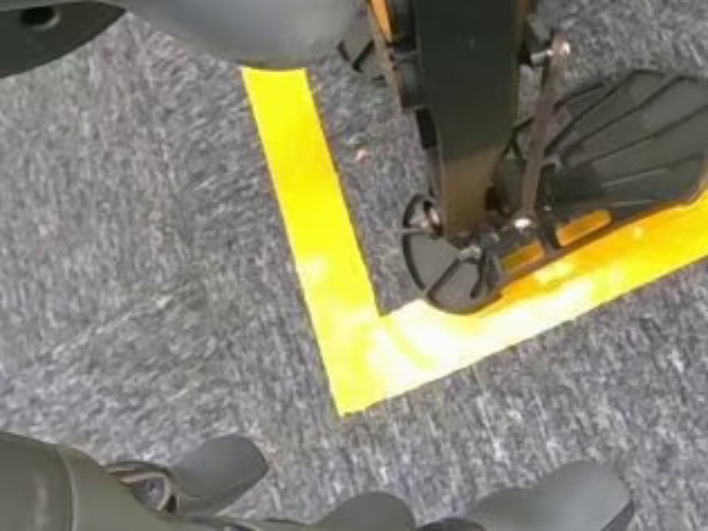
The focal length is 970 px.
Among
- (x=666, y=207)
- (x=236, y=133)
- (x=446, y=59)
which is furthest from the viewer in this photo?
(x=236, y=133)

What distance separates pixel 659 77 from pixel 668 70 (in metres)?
0.014

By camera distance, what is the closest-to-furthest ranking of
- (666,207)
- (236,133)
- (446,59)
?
1. (446,59)
2. (666,207)
3. (236,133)

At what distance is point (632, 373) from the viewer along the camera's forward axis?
620mm

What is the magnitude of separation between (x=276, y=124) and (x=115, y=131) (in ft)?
0.659

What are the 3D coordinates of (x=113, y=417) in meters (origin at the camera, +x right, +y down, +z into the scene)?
(-0.219, 0.139, 0.882)

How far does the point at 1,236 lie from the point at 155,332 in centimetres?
25.7

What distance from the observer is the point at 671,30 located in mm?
635

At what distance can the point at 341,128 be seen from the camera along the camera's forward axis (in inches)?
30.87

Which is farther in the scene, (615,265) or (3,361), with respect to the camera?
(3,361)

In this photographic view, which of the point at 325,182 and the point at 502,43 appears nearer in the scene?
the point at 502,43

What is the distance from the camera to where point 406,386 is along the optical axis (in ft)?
2.344

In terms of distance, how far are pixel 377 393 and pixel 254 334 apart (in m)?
0.130

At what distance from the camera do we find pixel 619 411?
0.622 meters

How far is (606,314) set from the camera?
0.636 meters

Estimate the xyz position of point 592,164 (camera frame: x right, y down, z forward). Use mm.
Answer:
(156, -66, 630)

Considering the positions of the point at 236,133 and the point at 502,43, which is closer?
the point at 502,43

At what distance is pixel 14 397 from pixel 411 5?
71.9 cm

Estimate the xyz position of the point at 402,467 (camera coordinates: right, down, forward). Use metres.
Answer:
(0.036, 0.147, 0.706)

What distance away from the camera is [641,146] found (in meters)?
0.616

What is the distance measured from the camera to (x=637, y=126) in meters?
0.621

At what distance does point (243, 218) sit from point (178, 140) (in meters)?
0.116

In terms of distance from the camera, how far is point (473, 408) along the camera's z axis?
0.682 m
